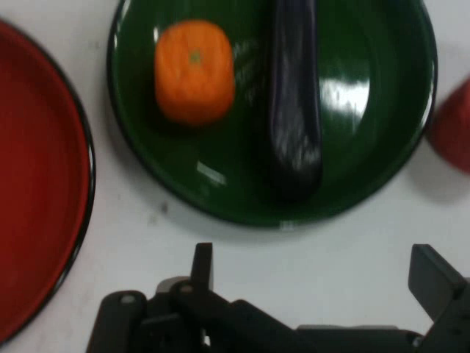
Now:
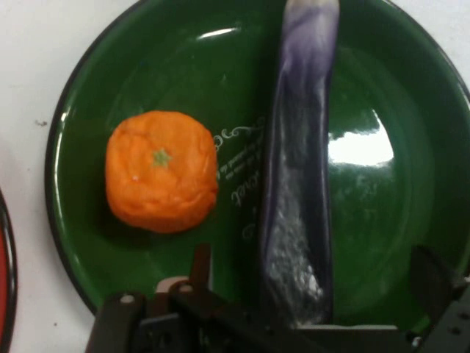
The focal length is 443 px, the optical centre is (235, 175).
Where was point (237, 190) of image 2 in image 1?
[249, 91]
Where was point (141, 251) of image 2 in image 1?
[179, 138]
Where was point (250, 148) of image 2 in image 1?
[258, 58]
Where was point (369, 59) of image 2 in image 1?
out of view
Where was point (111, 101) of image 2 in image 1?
[148, 23]
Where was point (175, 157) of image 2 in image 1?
[206, 57]
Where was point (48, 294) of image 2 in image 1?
[111, 174]
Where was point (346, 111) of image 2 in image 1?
[332, 25]
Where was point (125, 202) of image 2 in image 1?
[172, 91]
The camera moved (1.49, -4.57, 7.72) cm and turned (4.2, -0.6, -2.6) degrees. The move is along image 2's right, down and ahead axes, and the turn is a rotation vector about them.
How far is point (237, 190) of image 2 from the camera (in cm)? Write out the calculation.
Same point in image 1: (249, 91)
Lens distortion: small
With the camera's turn undone = (249, 91) rotated by (-4.2, 0.6, 2.6) degrees = (256, 125)
Shift in y = 125 − 190 = -65 px
Pixels from centre = 125 − 175 = -50 px
Depth = (focal length × move down − pixels from centre × move ahead) / shift = (443 × (-4.57) − (-50) × 7.72) / (-65) = (-2024.51 − (-386)) / (-65) = -1638.51 / (-65) = 25.2 cm
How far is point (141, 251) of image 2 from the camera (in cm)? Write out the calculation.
Same point in image 1: (179, 138)
Lens distortion: small
With the camera's turn undone = (179, 138) rotated by (-4.2, 0.6, 2.6) degrees = (185, 168)
Shift in y = 168 − 251 = -83 px
Pixels from centre = 168 − 175 = -7 px
Depth = (focal length × move down − pixels from centre × move ahead) / shift = (443 × (-4.57) − (-7) × 7.72) / (-83) = (-2024.51 − (-54.04)) / (-83) = -1970.47 / (-83) = 23.7 cm
